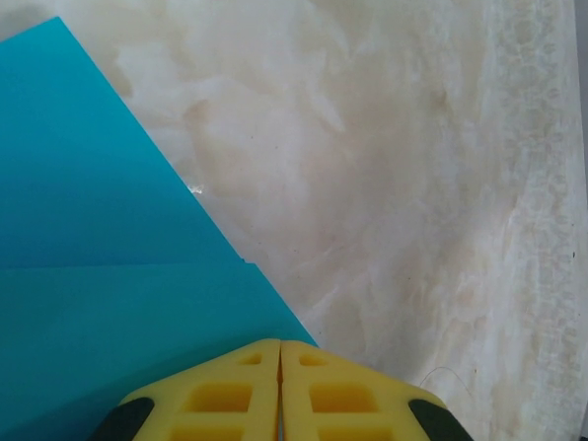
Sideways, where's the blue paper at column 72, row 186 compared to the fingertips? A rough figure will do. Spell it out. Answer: four centimetres left
